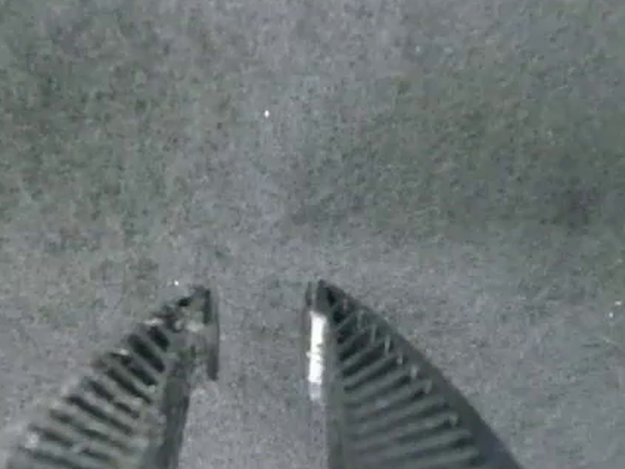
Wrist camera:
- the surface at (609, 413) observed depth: 160 millimeters
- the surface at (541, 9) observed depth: 116 millimeters
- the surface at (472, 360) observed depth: 153 millimeters
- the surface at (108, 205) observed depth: 135 millimeters
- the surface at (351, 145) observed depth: 128 millimeters
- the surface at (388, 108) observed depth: 125 millimeters
